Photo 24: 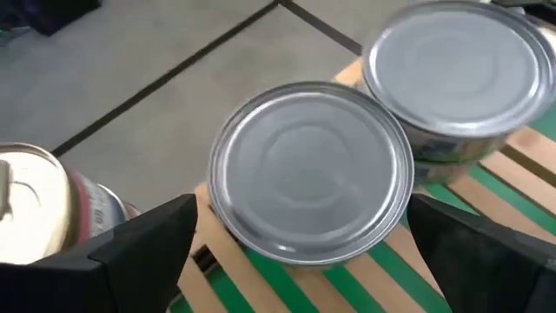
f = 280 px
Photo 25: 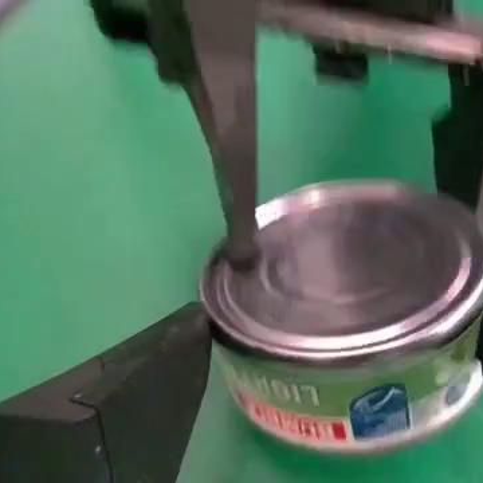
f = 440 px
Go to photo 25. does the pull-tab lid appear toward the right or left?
right
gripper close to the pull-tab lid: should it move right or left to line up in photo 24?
left
